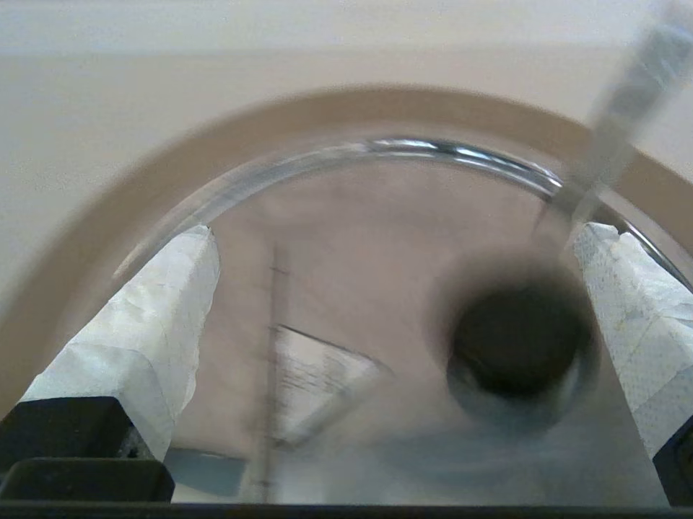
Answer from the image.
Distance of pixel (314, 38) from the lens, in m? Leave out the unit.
0.262
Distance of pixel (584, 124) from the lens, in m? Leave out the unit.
0.224
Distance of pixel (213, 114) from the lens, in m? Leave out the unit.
0.240
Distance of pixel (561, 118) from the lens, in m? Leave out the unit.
0.227
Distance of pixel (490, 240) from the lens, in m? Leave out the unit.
0.199
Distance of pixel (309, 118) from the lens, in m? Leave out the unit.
0.234
